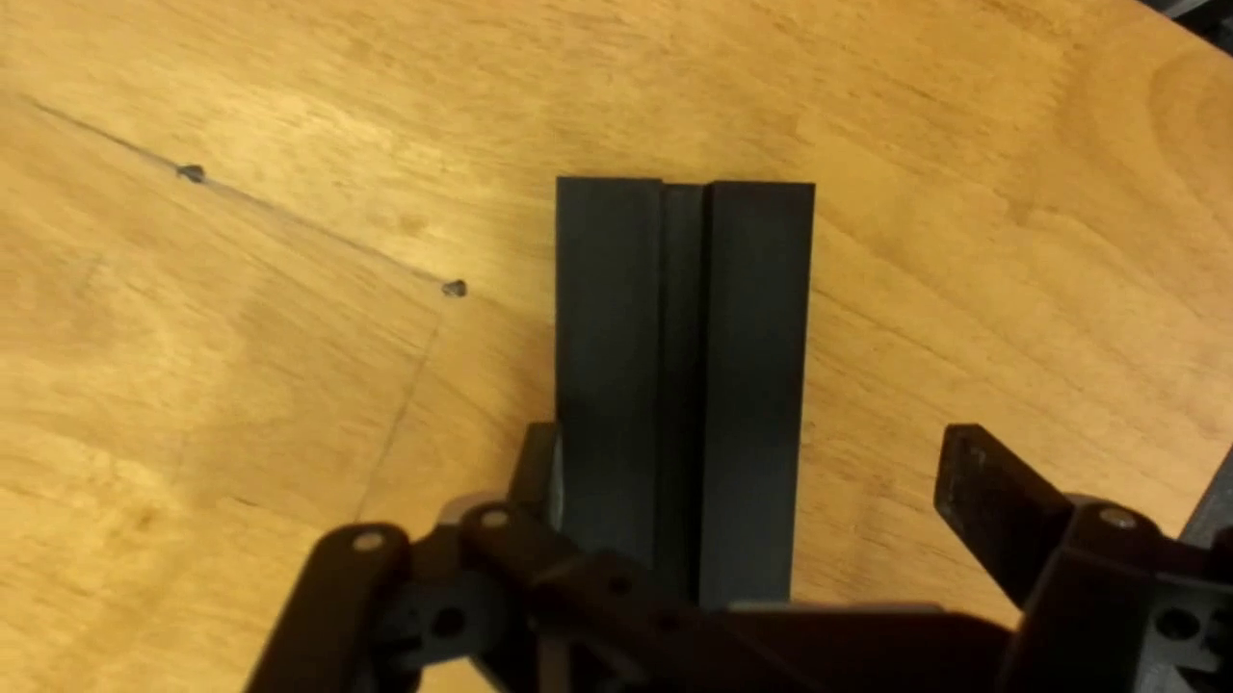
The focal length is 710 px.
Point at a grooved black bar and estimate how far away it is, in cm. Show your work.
Position in the image: (759, 210)
Opposite edges: (705, 394), (802, 397)
Span in pixels = sqrt((802 - 705)**2 + (397 - 394)**2) = 97 px
Real span ~ 2.6 cm
Depth = focal length * real span / span in pixels = 710 * 2.6 / 97 = 19.0 cm
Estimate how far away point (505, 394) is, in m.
0.19
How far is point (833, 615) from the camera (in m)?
0.10
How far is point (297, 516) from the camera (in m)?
0.19
